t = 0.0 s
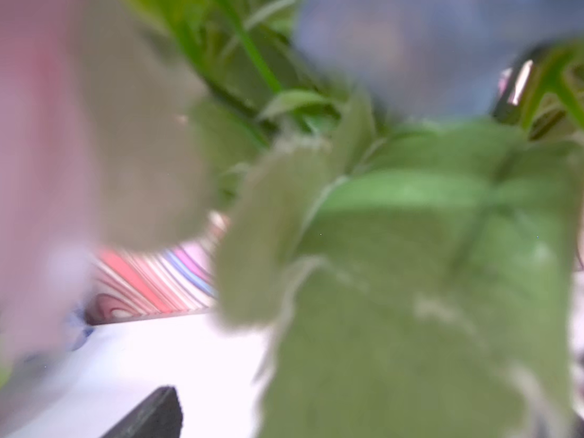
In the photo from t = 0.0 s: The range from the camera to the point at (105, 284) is 56.8 centimetres.
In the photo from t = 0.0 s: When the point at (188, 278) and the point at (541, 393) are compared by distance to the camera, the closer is the point at (541, 393).
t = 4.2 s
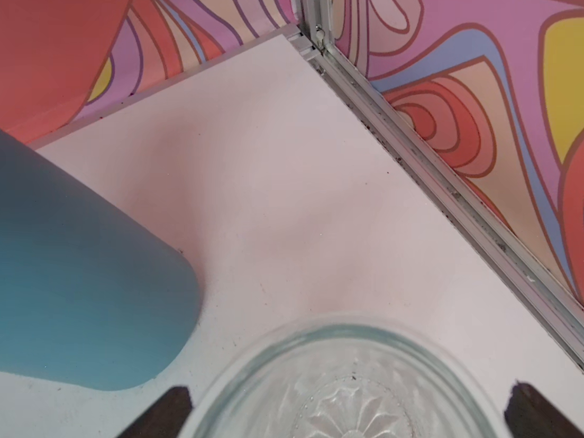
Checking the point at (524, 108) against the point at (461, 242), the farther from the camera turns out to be the point at (461, 242).
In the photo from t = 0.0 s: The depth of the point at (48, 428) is 39.5 centimetres.
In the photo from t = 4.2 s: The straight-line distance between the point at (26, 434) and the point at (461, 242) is 33.7 centimetres.
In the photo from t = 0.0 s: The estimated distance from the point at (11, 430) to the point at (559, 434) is 49.2 centimetres.
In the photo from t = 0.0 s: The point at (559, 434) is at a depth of 6.1 centimetres.
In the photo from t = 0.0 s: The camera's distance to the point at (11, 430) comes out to 40.5 centimetres.
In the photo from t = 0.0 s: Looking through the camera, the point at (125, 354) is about 47.5 centimetres away.
